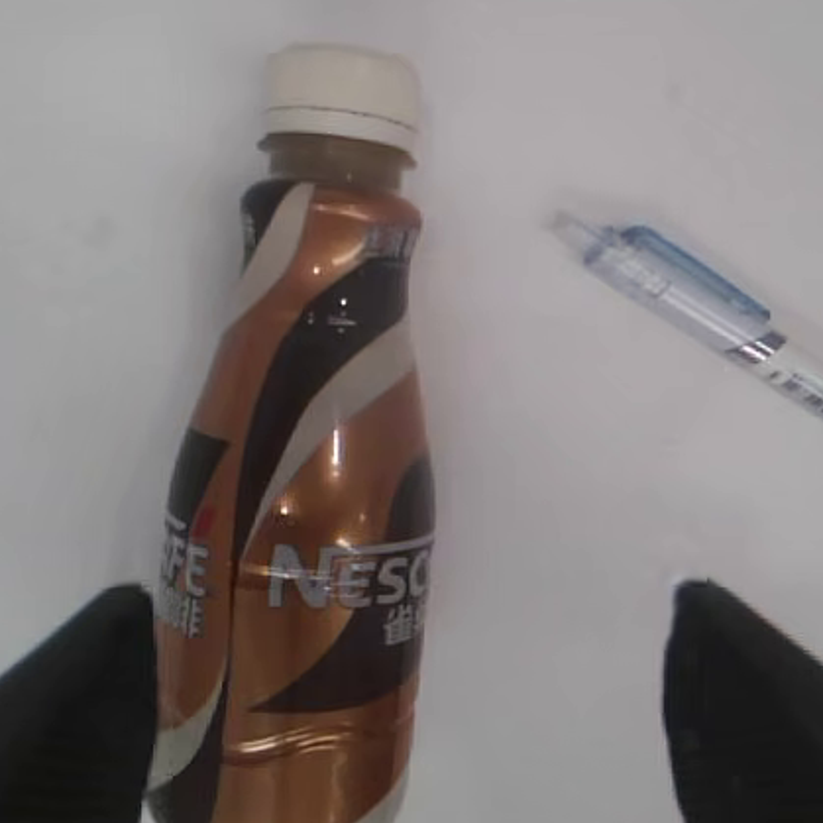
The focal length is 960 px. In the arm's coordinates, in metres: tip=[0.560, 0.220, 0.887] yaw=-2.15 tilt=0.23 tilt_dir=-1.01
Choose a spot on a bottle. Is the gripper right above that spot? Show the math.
Bottle: at (317, 529)
Going straight down, the gripper lands at: (373, 507)
Gap right in the image: about -0.011 m
Gap up in the image: about -0.004 m
Image right, in the arm's axes = (cos(yaw), sin(yaw)) = (cos(-2.15), sin(-2.15)) = (-0.547, -0.837)
Image up, in the arm's axes = (-sin(yaw), cos(yaw)) = (0.837, -0.547)
Move = gap right * image right + gap up * image up = -0.011 * (-0.547, -0.837) + (-0.004) * (0.837, -0.547) = (0.003, 0.011) m
Goal = tip + move = (0.560, 0.220) + (0.003, 0.011) = (0.563, 0.231) m
Length of the move = sqrt(0.003^2 + 0.011^2) = 0.011 m
Lined up (within 0.02 m)? 0.011 < 0.02, so yes
